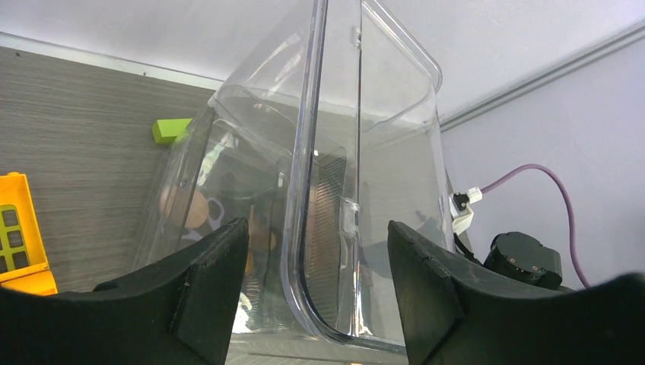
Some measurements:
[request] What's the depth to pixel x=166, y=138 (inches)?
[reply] 16.8in
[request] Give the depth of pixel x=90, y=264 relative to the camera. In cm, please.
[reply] 34.2cm
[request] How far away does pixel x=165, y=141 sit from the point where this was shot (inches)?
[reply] 17.1in
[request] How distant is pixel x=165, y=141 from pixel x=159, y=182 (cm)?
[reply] 5.7cm
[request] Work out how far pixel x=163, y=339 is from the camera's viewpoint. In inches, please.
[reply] 2.7in
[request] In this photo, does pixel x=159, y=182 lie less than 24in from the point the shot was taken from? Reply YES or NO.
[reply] YES
